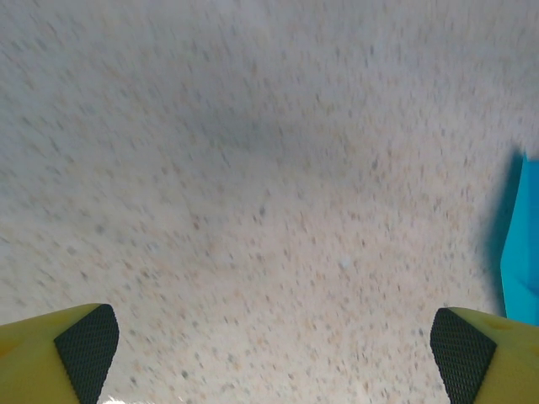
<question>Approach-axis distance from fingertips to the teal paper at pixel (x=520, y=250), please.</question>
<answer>5.2 inches</answer>
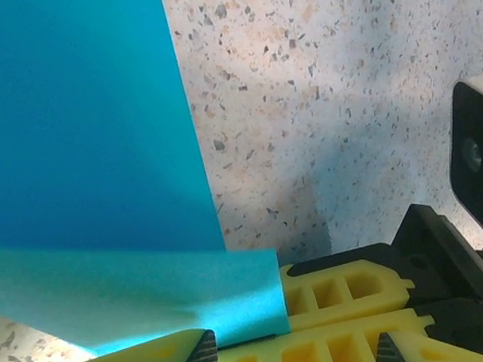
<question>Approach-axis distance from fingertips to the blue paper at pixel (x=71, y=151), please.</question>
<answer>0.6 inches</answer>
